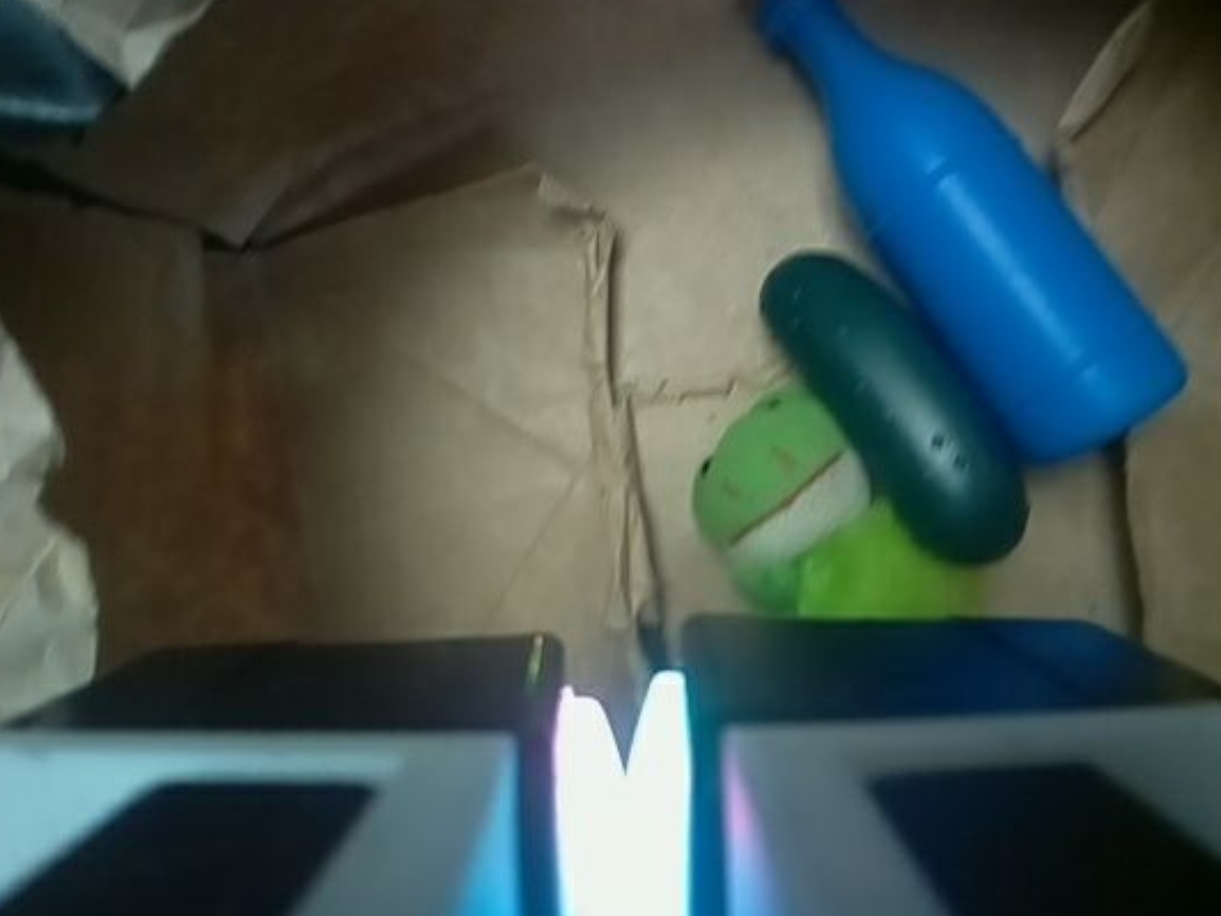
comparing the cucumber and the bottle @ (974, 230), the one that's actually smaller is the cucumber.
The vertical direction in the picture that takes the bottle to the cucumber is down.
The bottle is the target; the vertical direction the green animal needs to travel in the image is up.
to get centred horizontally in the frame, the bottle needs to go left.
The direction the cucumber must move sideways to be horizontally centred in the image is left.
